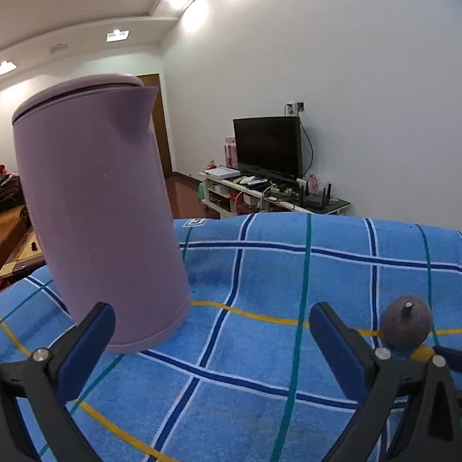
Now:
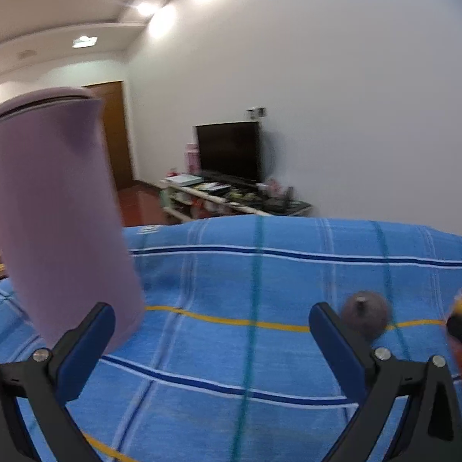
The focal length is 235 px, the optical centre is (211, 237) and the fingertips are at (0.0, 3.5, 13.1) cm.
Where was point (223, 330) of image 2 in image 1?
[269, 329]
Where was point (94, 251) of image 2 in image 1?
[144, 242]
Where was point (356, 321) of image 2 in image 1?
[399, 327]
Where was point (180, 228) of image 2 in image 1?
[226, 223]
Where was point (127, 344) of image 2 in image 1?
[172, 339]
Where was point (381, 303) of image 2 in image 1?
[424, 309]
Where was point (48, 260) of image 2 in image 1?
[93, 249]
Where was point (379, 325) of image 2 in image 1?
[421, 332]
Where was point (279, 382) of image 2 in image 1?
[324, 384]
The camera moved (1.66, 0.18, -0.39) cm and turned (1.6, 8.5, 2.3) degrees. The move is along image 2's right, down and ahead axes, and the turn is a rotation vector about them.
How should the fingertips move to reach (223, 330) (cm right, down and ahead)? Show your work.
Match in image 1: (269, 329)
Lens distortion: too large to triangulate
Depth ~ 20.9 cm
Right of the camera ~ 1.1 cm
Down from the camera ~ 8.8 cm
Offset = (right, down, depth) - fingertips = (1.1, 8.8, 20.9) - (0.0, 3.5, 13.1) = (1.1, 5.3, 7.8) cm
Between the fingers? no
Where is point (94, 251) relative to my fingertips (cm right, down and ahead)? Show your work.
Match in image 1: (144, 242)
Lens distortion: too large to triangulate
Depth ~ 17.0 cm
Right of the camera ~ -9.3 cm
Down from the camera ~ 1.1 cm
Offset = (right, down, depth) - fingertips = (-9.3, 1.1, 17.0) - (0.0, 3.5, 13.1) = (-9.3, -2.4, 3.9) cm
Between the fingers? no
